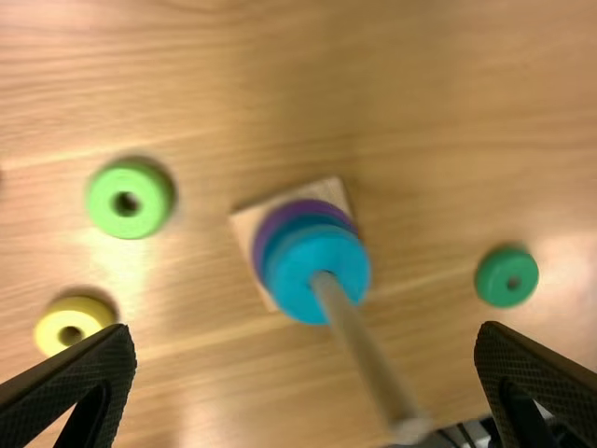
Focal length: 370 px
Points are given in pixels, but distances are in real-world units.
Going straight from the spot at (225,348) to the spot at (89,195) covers 161 mm.
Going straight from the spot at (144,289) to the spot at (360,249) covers 169 mm.
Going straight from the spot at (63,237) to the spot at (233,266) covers 120 mm.
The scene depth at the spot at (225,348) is 307 mm.
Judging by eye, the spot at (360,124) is 273 mm from the camera.
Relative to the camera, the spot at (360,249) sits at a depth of 217 mm.
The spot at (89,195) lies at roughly 231 mm from the camera.
